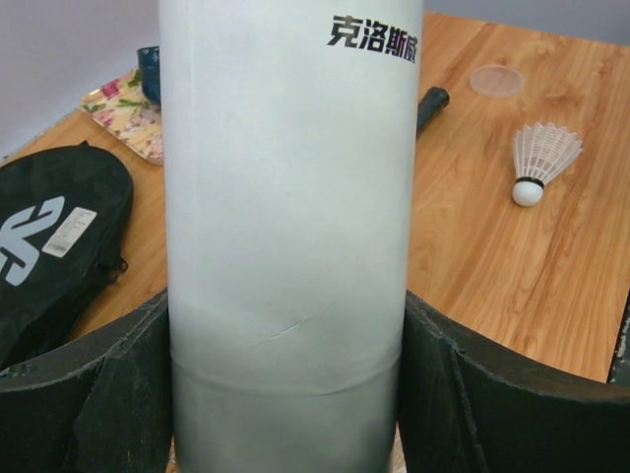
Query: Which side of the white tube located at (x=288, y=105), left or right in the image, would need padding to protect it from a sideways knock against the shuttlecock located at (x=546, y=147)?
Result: right
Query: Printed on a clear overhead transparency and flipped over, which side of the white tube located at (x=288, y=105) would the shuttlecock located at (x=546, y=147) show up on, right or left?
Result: left
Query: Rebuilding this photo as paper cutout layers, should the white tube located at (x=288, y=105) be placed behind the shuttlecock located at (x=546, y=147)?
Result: no
